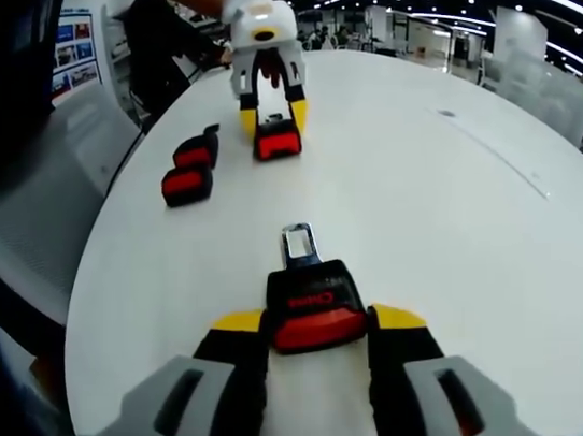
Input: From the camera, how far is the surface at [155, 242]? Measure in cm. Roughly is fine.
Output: ~18 centimeters
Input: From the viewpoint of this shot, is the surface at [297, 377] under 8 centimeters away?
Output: no
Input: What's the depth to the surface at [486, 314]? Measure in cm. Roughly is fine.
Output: ~10 centimeters
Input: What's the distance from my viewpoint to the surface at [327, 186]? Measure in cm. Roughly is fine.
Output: ~21 centimeters
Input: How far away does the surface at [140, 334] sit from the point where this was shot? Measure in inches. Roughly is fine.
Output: ~5 inches
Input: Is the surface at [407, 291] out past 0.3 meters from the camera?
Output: no
